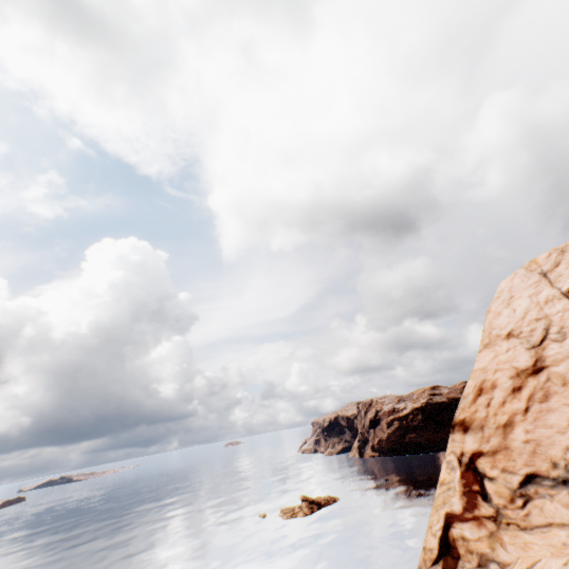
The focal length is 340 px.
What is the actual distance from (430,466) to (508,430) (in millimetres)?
41325

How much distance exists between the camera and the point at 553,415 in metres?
29.2

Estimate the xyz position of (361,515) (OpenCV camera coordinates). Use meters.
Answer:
(10.93, 32.68, 45.48)

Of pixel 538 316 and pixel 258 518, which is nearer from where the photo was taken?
pixel 538 316

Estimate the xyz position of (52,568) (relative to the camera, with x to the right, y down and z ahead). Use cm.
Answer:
(-3387, 4202, 5026)

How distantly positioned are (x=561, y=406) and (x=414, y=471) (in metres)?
44.8

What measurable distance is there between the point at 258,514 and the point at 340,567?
95.3 ft

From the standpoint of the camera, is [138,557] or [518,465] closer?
[518,465]

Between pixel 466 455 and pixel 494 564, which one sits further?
pixel 466 455

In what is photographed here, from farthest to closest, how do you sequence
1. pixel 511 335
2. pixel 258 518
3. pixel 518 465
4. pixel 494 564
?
pixel 258 518 > pixel 511 335 > pixel 518 465 > pixel 494 564

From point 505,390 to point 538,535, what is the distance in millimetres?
13056

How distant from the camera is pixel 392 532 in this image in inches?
1475

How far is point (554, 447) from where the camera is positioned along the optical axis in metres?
28.2

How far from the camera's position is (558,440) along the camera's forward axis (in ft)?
92.2

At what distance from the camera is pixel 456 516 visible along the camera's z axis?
27838 mm

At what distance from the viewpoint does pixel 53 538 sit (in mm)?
69336

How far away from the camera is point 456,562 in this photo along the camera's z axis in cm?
2575

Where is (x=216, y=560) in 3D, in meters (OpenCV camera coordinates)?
(-8.14, 33.76, 40.35)

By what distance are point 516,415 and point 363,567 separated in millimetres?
21199

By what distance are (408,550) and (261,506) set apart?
36977 mm

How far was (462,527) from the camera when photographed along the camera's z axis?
26808 mm

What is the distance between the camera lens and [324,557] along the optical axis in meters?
34.7

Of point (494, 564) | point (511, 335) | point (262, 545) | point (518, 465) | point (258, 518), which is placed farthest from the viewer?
point (258, 518)
